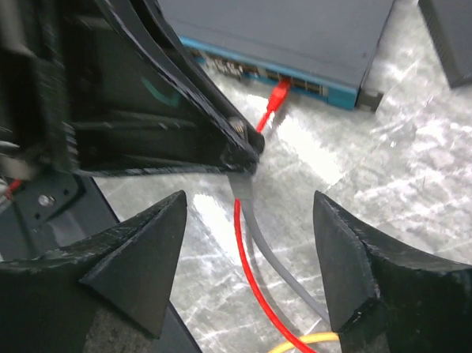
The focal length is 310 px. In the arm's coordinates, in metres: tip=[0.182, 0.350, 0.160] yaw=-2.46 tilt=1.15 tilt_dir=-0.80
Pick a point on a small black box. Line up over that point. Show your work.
Small black box: pixel (462, 9)
Going straight down, the gripper lands at: (288, 222)
Gap right in the picture ~ 0.166 m
Gap up in the picture ~ 0.184 m
Picture right, in the arm's axes = (cos(yaw), sin(yaw)) = (cos(-2.46), sin(-2.46)) = (-0.777, -0.630)
Picture up, in the arm's axes = (-sin(yaw), cos(yaw)) = (0.630, -0.777)
Move = gap right * picture right + gap up * picture up = 0.166 * (-0.777, -0.630) + 0.184 * (0.630, -0.777) = (-0.013, -0.248) m
Goal = tip + move = (0.182, 0.350) + (-0.013, -0.248) = (0.169, 0.102) m
Distance to move = sqrt((-0.013)**2 + (-0.248)**2) = 0.248 m
Already lined up (within 0.02 m)? 0.248 >= 0.02, so no
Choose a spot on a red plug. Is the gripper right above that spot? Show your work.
Red plug: pixel (280, 92)
Going straight down, the gripper lands at: (288, 222)
Gap right in the picture ~ -0.001 m
Gap up in the picture ~ 0.119 m
Picture right, in the arm's axes = (cos(yaw), sin(yaw)) = (cos(-2.46), sin(-2.46)) = (-0.777, -0.630)
Picture up, in the arm's axes = (-sin(yaw), cos(yaw)) = (0.630, -0.777)
Move = gap right * picture right + gap up * picture up = -0.001 * (-0.777, -0.630) + 0.119 * (0.630, -0.777) = (0.076, -0.092) m
Goal = tip + move = (0.182, 0.350) + (0.076, -0.092) = (0.258, 0.258) m
Distance to move = sqrt(0.076**2 + (-0.092)**2) = 0.119 m
Lined up (within 0.02 m)? 0.119 >= 0.02, so no
